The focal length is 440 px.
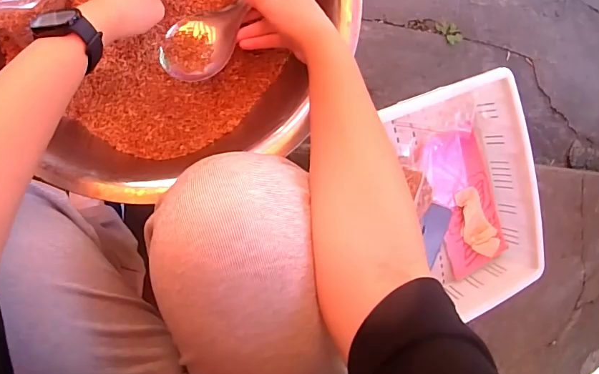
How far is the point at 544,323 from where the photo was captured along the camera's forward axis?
891 millimetres

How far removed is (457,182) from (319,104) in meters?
0.471

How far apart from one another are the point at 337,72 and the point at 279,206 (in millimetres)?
128

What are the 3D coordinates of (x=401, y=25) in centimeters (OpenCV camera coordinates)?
(23.3, -33.3, 88.3)

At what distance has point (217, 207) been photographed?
0.872 ft

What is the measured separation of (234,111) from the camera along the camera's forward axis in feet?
1.554

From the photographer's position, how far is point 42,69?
0.243 metres

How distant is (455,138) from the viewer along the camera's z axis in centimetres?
72.2

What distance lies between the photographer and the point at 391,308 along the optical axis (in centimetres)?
24.6

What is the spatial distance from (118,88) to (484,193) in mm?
641

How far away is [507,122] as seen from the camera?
2.237ft

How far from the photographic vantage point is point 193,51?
0.432 meters

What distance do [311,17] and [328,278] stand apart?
0.720 feet

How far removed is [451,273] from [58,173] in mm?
674

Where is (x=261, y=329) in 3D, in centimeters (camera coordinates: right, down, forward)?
(-2.2, 9.4, 28.0)

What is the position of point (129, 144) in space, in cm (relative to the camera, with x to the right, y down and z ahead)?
(-17.6, -4.4, 43.5)

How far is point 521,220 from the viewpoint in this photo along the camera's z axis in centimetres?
73.5

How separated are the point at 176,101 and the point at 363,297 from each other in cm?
29.2
